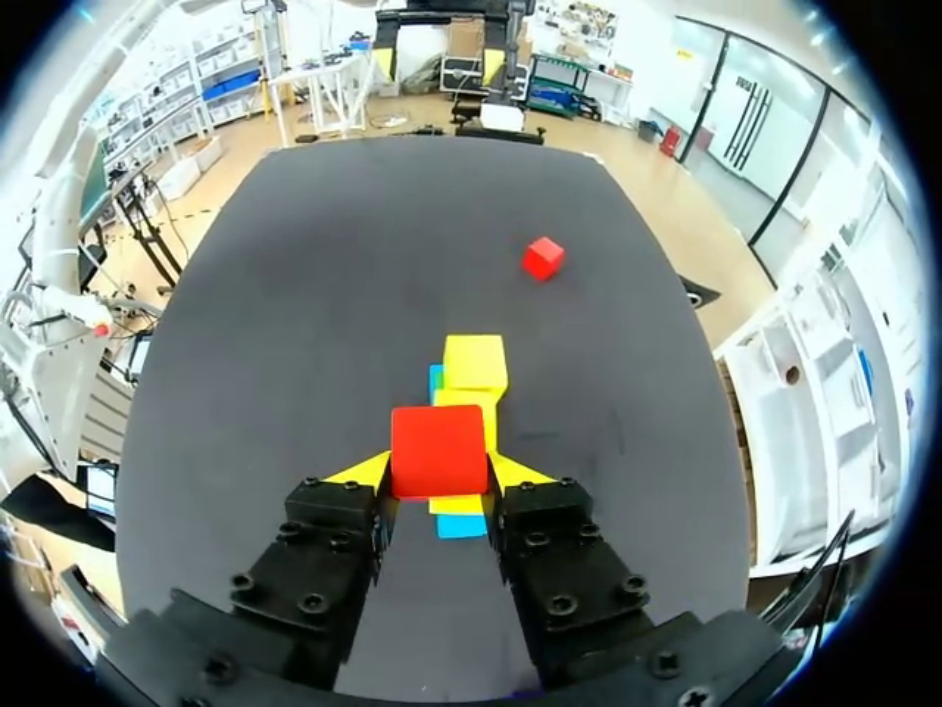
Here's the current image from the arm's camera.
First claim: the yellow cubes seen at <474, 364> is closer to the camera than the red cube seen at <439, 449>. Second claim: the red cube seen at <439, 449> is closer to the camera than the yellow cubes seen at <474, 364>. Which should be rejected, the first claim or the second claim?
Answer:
the first claim
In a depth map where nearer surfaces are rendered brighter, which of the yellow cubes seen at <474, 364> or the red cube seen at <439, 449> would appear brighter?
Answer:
the red cube
